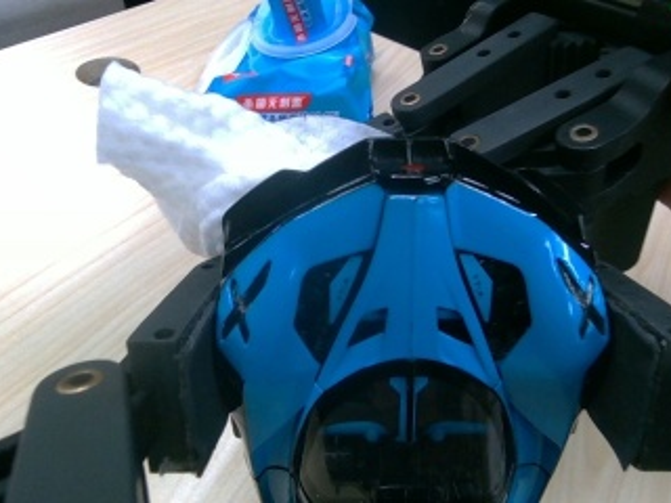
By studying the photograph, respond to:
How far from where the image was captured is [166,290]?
26.0cm

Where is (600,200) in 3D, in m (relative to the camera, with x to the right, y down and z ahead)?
(0.057, -0.011, 0.095)

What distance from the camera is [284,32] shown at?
0.318 m

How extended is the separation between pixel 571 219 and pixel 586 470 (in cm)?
20.8

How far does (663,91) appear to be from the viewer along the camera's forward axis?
0.279ft

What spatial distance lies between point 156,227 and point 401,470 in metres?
0.256

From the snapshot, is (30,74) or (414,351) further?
(30,74)

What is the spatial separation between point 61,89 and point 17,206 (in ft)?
0.439

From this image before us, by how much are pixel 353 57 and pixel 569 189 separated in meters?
0.248

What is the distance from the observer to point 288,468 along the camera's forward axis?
7.5 cm

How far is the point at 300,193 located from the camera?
0.071 meters

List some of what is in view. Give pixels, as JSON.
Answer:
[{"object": "wipe", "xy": [193, 158]}]

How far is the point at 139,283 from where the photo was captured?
0.261 metres

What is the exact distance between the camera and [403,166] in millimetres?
65

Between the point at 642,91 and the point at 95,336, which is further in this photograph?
the point at 95,336

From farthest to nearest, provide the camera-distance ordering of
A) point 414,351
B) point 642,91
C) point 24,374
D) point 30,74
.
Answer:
point 30,74
point 24,374
point 642,91
point 414,351

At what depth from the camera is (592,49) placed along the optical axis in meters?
0.111

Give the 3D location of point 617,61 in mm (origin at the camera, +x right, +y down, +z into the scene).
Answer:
(62, -42, 97)
